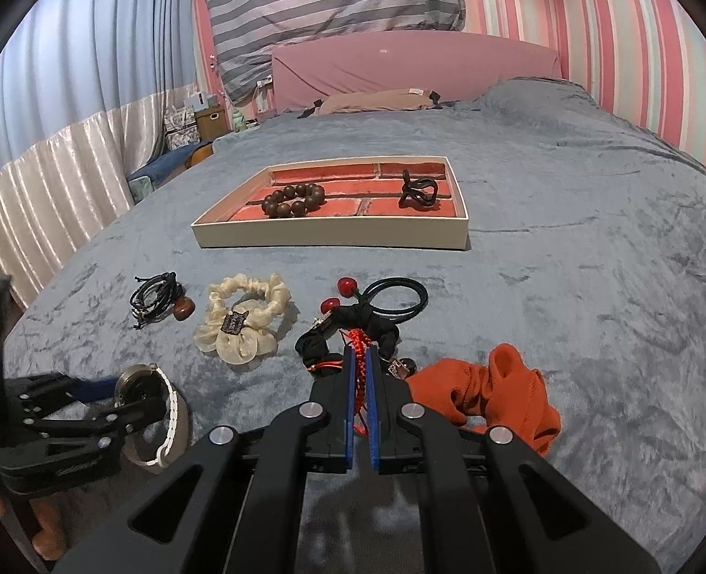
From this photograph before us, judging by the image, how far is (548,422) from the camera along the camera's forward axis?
3.66 inches

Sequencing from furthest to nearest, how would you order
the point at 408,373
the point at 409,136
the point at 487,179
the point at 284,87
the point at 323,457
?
the point at 284,87, the point at 409,136, the point at 487,179, the point at 408,373, the point at 323,457

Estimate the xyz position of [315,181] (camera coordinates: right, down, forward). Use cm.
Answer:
(-6.7, -18.7, 48.0)

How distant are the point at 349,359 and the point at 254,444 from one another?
0.05 metres

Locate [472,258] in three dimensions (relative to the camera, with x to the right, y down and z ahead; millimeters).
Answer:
(116, -28, 259)

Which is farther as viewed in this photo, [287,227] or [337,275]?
[287,227]

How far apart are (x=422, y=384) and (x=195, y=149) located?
214.6 cm

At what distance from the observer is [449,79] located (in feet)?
4.42

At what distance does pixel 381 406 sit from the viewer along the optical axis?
0.263ft

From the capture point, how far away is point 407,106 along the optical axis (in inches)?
51.96

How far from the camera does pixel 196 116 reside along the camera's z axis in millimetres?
1614

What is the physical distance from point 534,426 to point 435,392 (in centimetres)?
5.0

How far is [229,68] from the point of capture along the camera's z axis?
1.51 m

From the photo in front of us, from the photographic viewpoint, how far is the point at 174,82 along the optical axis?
1.47 meters

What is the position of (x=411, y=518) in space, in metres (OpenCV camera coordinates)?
(0.029, 0.116, 0.106)

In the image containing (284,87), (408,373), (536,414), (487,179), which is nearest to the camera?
(536,414)

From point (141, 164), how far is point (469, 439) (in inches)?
92.36

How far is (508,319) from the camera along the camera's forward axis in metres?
0.19

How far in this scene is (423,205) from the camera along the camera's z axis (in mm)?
341

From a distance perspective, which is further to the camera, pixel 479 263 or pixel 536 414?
pixel 479 263

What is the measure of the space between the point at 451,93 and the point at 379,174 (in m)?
1.48

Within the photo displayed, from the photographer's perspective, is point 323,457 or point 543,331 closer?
point 323,457

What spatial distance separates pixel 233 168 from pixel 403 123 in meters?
0.60
